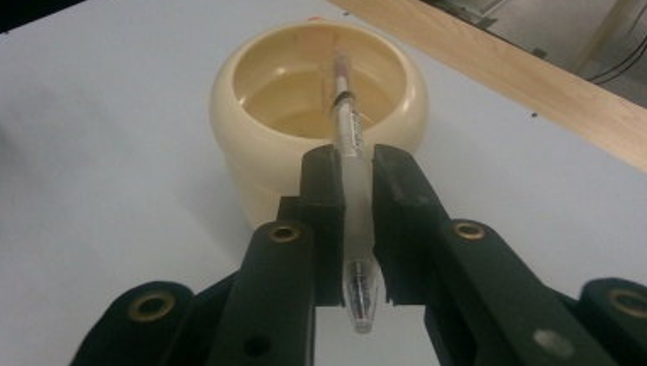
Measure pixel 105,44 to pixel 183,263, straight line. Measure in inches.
9.4
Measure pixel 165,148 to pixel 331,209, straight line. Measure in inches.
8.8
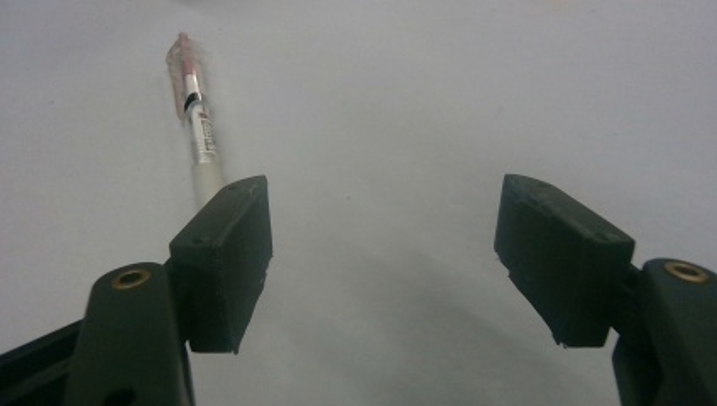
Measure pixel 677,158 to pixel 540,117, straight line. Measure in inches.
2.2
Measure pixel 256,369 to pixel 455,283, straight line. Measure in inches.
2.9
